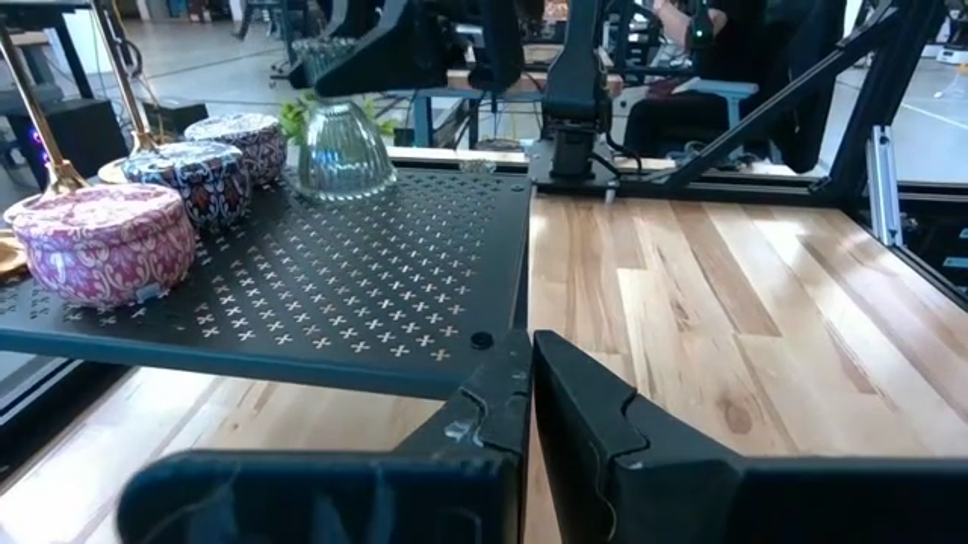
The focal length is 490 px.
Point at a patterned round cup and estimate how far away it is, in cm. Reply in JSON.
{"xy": [250, 130], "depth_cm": 32.4}
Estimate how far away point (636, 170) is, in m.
0.734
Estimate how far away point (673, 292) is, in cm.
49.0
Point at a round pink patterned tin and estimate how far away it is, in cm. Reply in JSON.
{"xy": [106, 236], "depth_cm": 20.0}
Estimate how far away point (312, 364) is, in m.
0.188
